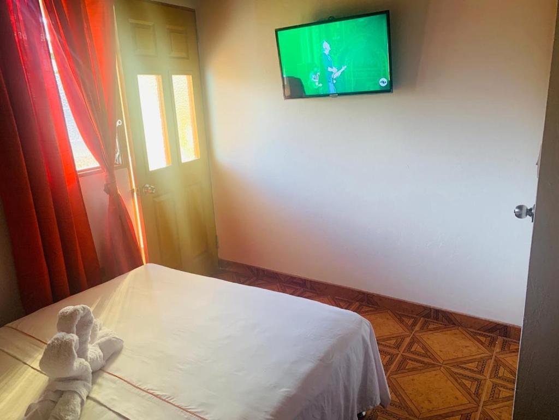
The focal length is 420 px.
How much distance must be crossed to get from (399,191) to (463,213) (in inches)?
15.7

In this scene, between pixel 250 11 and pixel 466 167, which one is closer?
pixel 466 167

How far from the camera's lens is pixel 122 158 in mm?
2734

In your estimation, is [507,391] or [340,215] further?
[340,215]

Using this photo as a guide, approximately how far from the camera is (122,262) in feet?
8.56

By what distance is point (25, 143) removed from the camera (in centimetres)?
203

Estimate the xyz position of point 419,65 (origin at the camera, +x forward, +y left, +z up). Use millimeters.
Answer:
(2389, -800, 822)

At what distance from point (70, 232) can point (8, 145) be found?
0.53m

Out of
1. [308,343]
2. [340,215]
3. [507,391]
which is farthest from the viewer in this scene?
[340,215]

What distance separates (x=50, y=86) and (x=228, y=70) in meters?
1.30

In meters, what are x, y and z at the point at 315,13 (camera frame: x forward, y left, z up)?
(2.63, -0.23, 1.24)

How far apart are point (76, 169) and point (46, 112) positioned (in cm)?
34

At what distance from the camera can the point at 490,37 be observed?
217 centimetres

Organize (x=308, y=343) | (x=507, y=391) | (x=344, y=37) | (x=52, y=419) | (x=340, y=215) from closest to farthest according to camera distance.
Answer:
(x=52, y=419) < (x=308, y=343) < (x=507, y=391) < (x=344, y=37) < (x=340, y=215)

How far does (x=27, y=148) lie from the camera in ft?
6.66

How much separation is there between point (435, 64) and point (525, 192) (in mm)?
857

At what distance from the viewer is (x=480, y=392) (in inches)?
83.0

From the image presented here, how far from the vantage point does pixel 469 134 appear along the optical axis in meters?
2.35

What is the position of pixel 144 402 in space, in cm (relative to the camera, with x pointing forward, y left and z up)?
(142, 46, -65)

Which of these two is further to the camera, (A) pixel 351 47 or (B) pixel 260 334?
(A) pixel 351 47

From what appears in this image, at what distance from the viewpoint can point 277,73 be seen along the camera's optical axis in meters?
2.89

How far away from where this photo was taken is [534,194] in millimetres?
2250

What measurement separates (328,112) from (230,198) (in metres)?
1.14
